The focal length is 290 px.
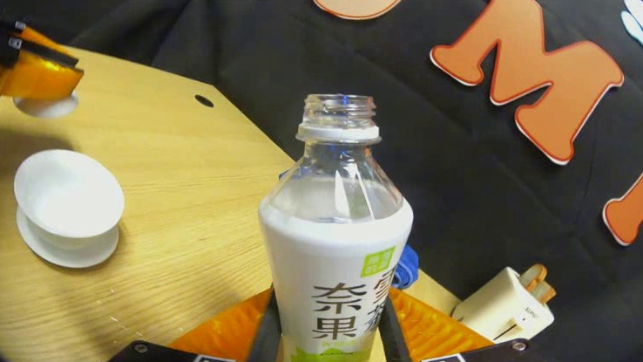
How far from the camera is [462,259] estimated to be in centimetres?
49.1

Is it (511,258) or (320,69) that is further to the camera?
(320,69)

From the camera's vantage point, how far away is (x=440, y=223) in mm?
505

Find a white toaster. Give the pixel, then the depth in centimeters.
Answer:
[504,305], 30.4 centimeters

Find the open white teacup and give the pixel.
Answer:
(67, 194)

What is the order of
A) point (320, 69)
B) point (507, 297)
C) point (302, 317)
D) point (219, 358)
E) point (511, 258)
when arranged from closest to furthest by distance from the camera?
point (219, 358) < point (302, 317) < point (507, 297) < point (511, 258) < point (320, 69)

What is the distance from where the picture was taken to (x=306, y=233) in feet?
0.288

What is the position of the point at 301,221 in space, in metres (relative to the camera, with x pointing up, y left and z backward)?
(-0.015, 0.007, -0.090)

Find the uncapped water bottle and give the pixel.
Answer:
(334, 265)

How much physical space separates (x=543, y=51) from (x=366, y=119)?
55.5cm

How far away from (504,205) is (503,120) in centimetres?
17.7

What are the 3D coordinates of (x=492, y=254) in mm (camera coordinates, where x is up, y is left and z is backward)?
(-167, -333, -459)

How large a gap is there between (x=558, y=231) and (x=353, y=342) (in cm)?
51.5

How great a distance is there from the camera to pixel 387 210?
9.4 centimetres

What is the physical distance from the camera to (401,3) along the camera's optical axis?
18.70 inches

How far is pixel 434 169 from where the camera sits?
0.498 metres

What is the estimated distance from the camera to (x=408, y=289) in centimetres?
45.0

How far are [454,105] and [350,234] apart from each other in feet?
1.579

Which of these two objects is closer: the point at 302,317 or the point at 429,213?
the point at 302,317

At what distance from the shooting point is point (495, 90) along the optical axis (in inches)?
16.57
